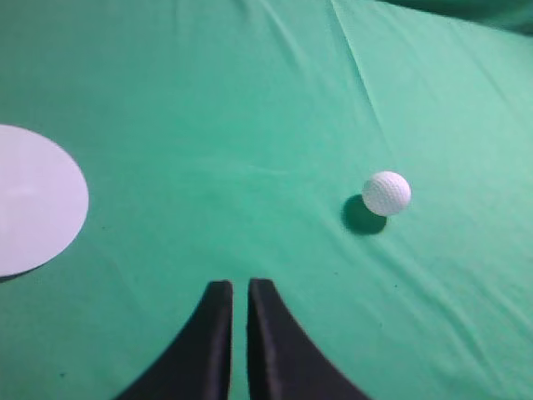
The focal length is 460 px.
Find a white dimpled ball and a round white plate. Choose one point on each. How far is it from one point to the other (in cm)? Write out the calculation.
White dimpled ball: at (387, 191), depth ≈ 39.0 cm
Round white plate: at (13, 192), depth ≈ 31.7 cm
Gap across the image ≈ 28.2 cm
Depth gap = 39.0 − 31.7 = 7.3 cm
Straight-line distance = √(gap across the image² + depth gap²) = √(28.2² + 7.3²) = 29.1 cm
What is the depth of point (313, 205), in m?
0.402
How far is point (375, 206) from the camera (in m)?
0.400
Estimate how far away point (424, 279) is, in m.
0.387
